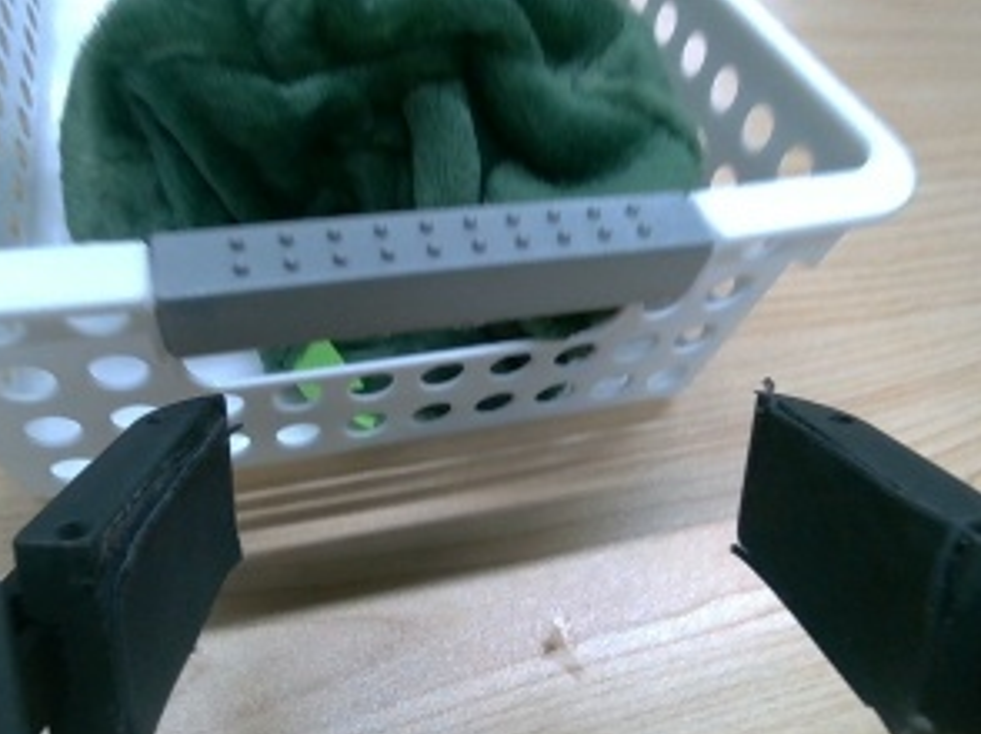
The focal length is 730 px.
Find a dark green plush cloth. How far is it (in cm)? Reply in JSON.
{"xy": [265, 108], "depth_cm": 13.6}
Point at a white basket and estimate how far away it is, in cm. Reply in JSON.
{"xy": [58, 311], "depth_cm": 9.0}
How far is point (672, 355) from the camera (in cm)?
15.8
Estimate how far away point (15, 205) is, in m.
0.178
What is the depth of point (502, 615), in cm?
14.7
